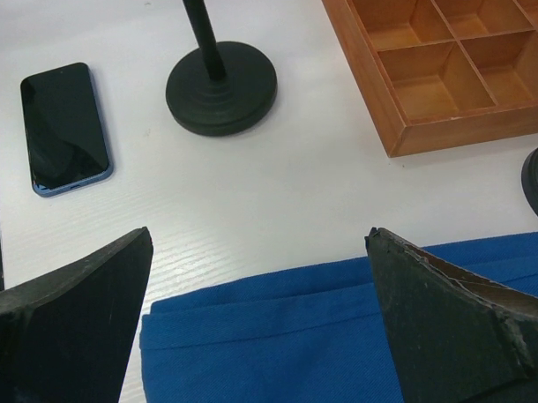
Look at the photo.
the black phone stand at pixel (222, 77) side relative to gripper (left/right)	left
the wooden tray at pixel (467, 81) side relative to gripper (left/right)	right
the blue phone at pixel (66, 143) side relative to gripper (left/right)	left
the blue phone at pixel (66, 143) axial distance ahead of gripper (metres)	0.18
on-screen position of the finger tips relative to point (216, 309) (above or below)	above
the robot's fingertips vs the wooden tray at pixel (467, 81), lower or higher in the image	lower
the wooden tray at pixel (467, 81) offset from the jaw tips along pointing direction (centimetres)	23
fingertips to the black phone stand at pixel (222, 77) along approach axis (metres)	0.24
